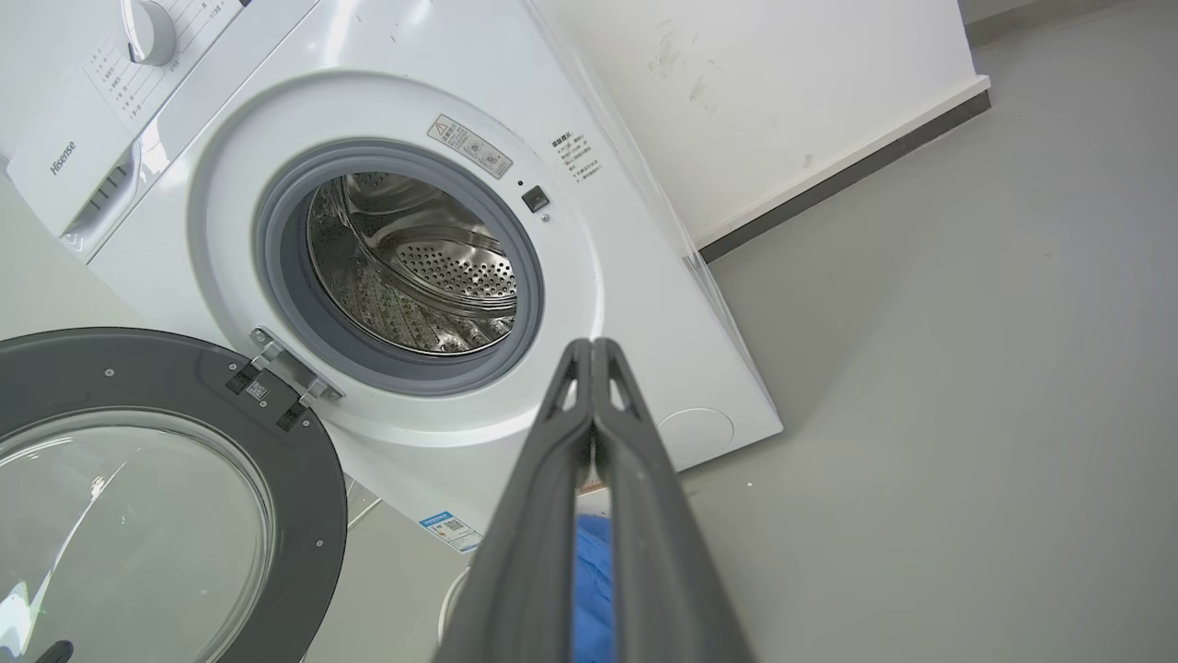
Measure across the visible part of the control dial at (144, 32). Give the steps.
Real size: about 4.4 cm
Edge pixels: (127, 36), (174, 27)
Apparent size = sqrt((174 - 127)^2 + (36 - 27)^2) = 48 px
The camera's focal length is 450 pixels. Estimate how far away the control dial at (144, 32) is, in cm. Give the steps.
Distance from the camera = focal length * real size / apparent size = 450 * 4.4 / 48 = 41.3 cm
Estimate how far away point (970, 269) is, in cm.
68.3
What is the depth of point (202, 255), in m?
0.525
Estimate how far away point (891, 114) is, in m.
0.941
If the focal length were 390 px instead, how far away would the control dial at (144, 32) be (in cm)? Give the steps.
Distance from the camera = focal length * real size / apparent size = 390 * 4.4 / 48 = 35.8 cm
